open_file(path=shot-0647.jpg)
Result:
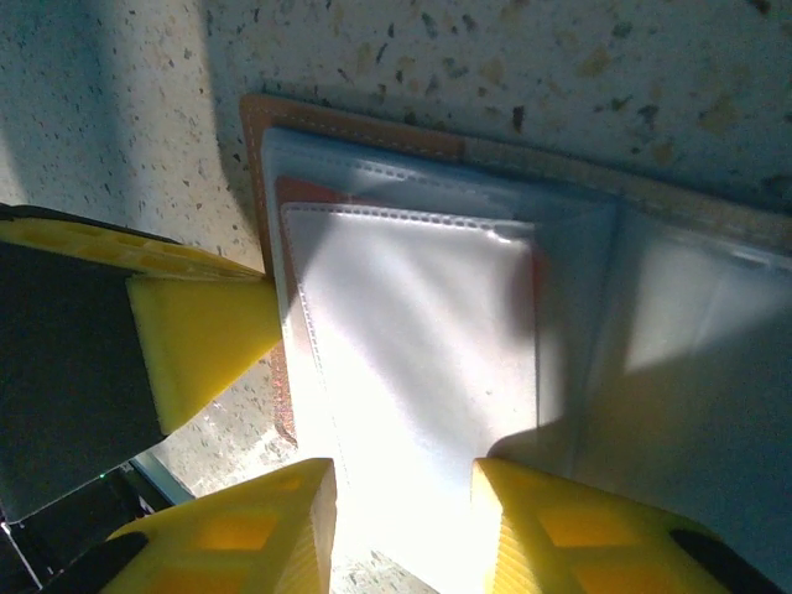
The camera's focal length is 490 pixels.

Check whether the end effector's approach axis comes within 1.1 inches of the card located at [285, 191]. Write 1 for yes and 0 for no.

0

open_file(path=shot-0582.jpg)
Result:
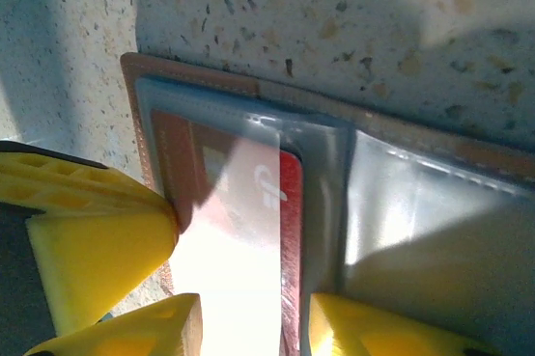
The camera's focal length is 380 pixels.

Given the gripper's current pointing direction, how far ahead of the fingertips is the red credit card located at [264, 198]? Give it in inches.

0.4

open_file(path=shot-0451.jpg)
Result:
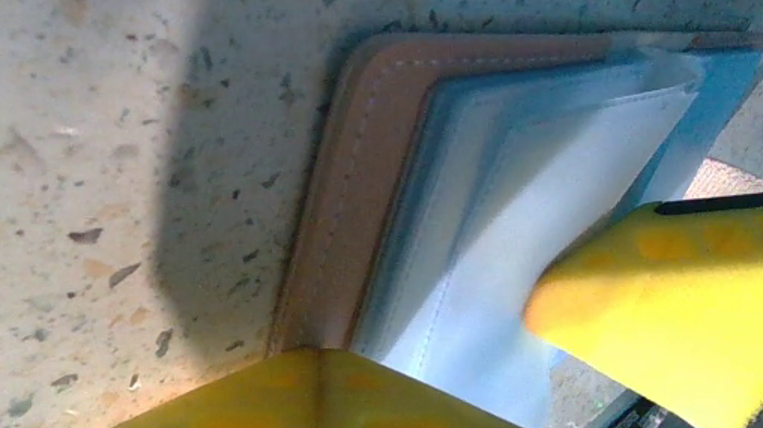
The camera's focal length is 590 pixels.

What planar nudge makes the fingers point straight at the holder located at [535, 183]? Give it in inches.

1.4 to the right / 1.0 up

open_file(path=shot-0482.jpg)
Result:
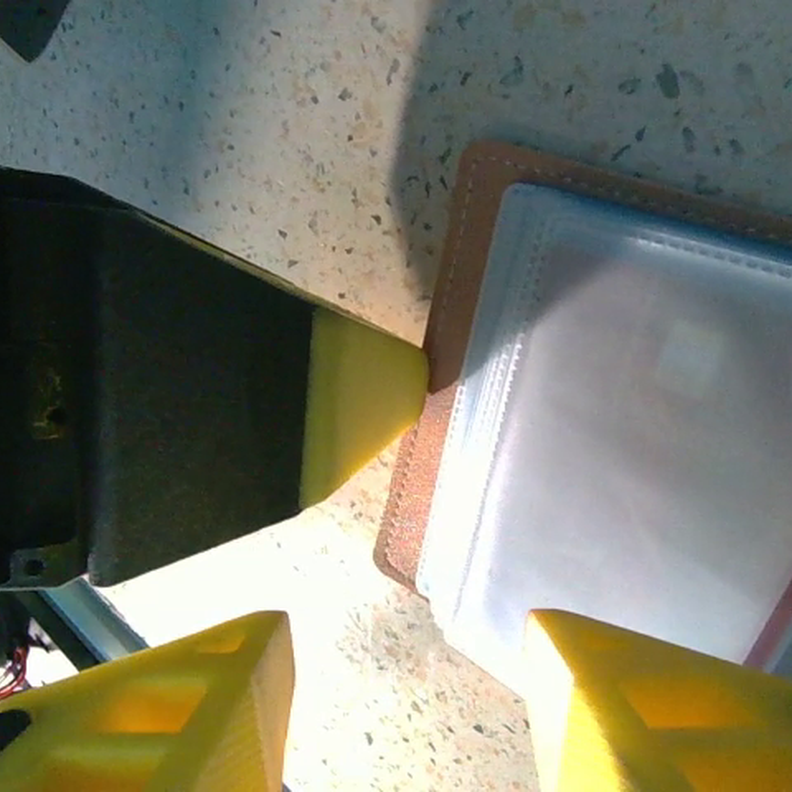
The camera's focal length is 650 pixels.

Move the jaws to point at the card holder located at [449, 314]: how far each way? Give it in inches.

0.3 to the right / 1.2 up

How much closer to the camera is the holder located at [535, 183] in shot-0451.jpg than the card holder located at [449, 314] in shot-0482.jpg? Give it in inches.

1.4

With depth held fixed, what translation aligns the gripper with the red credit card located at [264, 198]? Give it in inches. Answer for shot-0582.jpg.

0.1 to the right / 1.1 up

